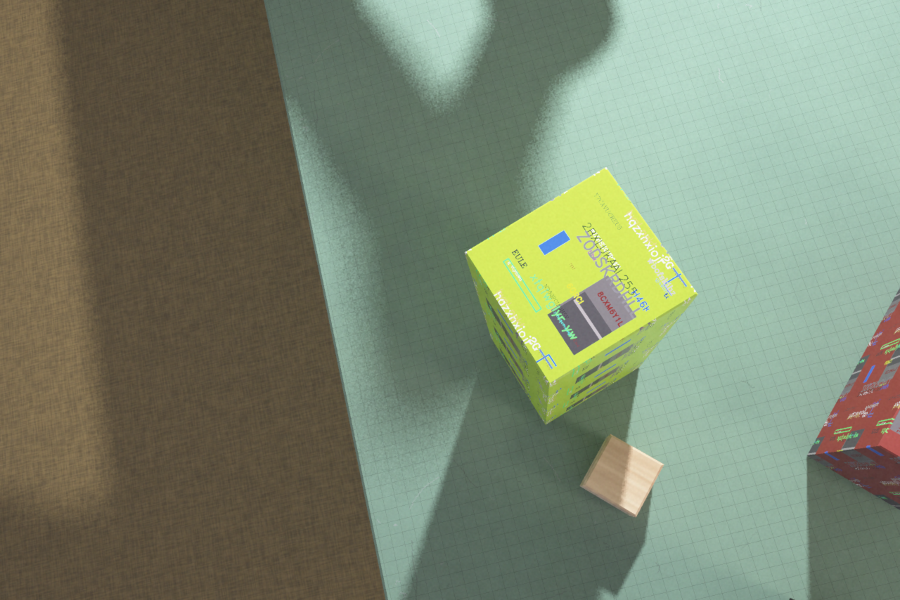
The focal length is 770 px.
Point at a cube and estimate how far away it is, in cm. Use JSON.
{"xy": [621, 475], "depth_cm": 46.1}
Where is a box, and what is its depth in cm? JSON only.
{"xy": [577, 294], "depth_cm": 32.7}
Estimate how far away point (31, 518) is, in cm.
118.9
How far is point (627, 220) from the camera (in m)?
0.332
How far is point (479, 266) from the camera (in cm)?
33.5
